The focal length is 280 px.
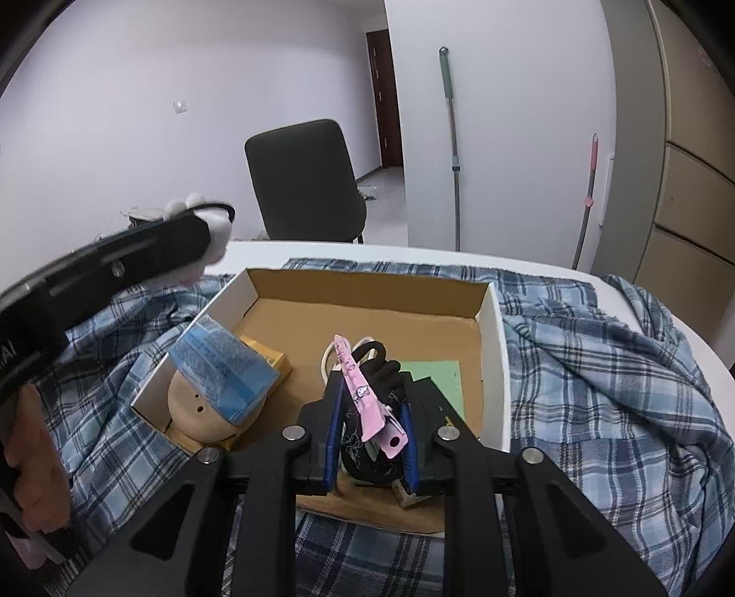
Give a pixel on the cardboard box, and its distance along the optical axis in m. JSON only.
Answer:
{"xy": [494, 349], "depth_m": 0.174}

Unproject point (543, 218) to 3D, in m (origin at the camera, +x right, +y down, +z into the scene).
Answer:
(0.785, -0.389, 1.024)

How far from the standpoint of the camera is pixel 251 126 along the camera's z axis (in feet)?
5.561

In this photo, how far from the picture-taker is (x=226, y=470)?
2.56 inches

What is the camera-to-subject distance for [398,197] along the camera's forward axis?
2852mm

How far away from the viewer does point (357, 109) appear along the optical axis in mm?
2899

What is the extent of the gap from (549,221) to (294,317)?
48.26 inches

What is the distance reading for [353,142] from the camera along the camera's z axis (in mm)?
3020

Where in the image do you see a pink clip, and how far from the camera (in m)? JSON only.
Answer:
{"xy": [368, 400], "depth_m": 0.095}

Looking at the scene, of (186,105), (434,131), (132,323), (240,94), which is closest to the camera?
(132,323)

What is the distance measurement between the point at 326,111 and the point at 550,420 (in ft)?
10.346

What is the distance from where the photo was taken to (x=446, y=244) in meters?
1.336

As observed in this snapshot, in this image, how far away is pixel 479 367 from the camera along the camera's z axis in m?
0.198

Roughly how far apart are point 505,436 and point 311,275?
0.677 ft

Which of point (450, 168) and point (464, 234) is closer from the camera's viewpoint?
point (450, 168)

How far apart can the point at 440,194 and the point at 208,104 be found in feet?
5.300

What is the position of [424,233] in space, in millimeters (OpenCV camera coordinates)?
(291, -365, 1353)

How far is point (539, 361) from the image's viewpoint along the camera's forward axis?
0.191m

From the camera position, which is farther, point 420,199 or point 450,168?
point 420,199
